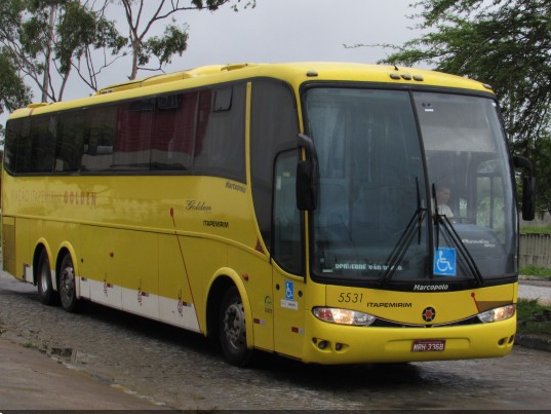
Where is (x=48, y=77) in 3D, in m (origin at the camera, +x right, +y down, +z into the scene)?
(-10.75, -6.13, 46.37)

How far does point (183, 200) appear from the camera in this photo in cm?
1268

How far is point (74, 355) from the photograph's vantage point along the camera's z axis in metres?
12.2

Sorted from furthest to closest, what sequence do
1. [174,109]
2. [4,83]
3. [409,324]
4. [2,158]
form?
[4,83] > [2,158] > [174,109] > [409,324]

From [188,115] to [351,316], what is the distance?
431cm

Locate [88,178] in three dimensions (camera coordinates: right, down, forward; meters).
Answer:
(-3.02, -0.46, 15.84)

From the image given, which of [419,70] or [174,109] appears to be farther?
[174,109]

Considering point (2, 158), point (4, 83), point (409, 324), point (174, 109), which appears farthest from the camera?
point (4, 83)

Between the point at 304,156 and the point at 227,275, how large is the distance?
2260 mm

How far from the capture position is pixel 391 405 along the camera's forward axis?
9394 mm

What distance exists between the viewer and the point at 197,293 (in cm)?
1227

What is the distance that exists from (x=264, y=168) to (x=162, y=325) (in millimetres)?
5743

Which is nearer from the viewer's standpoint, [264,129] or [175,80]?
[264,129]

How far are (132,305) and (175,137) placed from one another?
111 inches

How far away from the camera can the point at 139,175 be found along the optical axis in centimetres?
1399

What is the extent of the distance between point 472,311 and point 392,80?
257 centimetres

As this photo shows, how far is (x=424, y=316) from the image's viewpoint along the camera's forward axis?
9.84 metres

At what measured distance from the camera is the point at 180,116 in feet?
42.6

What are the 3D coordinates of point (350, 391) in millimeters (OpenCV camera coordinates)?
(773, 1905, 10121)

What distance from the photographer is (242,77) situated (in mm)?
11532

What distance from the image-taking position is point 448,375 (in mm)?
11345

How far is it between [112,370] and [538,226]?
6704cm
